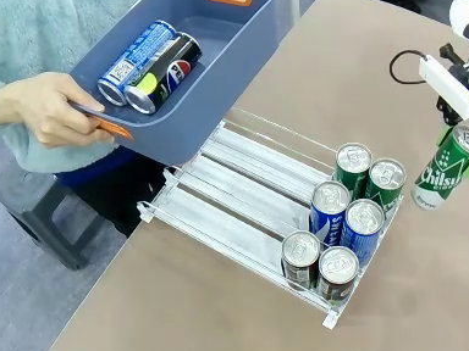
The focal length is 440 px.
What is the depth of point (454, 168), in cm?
50.8
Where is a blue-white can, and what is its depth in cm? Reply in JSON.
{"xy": [363, 224], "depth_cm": 55.1}
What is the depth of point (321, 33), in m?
0.896
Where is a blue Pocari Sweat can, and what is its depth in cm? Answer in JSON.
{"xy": [330, 194], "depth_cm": 57.7}
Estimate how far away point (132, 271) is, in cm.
73.1
